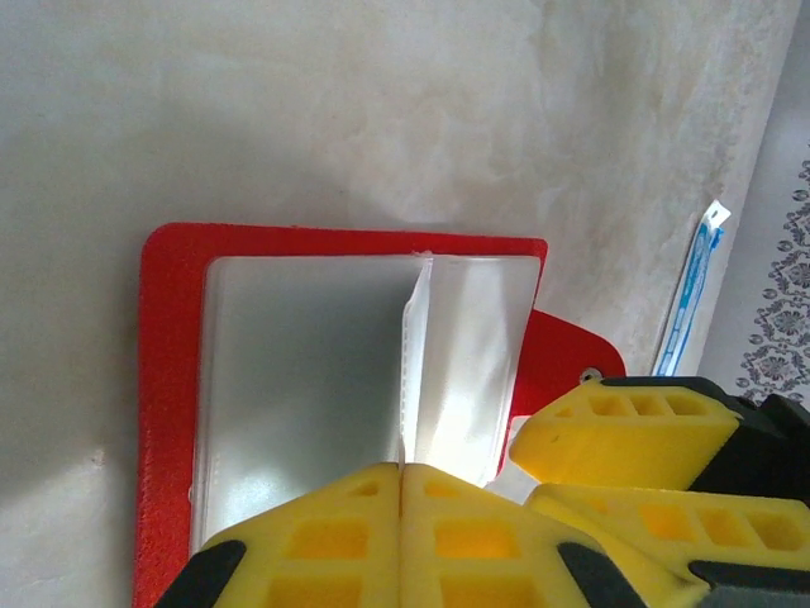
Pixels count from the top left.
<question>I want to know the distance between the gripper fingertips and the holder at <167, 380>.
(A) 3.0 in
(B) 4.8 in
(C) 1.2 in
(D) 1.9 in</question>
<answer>(D)</answer>
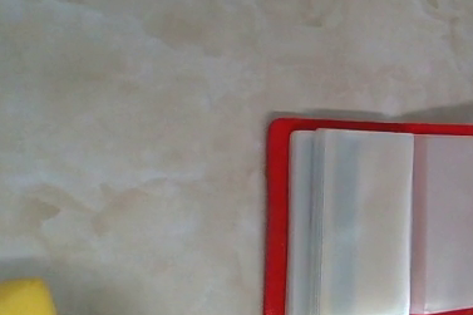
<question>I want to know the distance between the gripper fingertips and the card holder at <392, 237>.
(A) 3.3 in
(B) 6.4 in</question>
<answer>(B)</answer>
